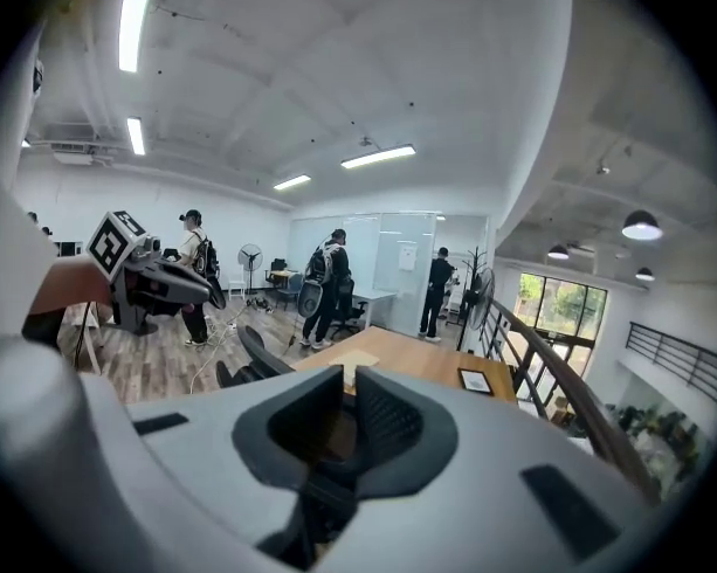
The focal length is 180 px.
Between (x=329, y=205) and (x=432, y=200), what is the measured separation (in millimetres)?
2444

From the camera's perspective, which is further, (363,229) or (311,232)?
(311,232)

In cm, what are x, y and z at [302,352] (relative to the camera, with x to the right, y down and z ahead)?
(-71.7, 85.4, 213.6)

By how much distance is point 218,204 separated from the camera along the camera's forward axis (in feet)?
11.295

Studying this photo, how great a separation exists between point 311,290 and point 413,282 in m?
1.844

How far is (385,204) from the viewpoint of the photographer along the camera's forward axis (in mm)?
3298

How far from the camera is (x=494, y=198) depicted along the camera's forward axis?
2.250 meters

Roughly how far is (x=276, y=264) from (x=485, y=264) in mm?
5068

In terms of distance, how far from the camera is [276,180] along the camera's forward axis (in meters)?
4.290

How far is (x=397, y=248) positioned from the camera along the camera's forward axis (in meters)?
3.226

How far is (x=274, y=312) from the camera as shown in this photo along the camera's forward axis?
3.279 m

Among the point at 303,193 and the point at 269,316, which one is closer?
the point at 269,316

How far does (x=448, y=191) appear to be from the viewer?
2.636m

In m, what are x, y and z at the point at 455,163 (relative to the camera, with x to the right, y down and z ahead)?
(1.715, -2.148, 2.477)

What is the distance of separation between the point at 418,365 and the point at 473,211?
275.9 cm

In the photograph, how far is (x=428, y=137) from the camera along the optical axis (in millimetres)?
2171

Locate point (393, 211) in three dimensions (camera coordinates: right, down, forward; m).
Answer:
(0.685, -1.462, 3.219)

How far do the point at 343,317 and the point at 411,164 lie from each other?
3080 millimetres

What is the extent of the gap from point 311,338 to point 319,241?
2.606 metres

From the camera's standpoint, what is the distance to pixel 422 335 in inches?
126.08

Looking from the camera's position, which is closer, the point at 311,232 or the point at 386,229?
the point at 386,229
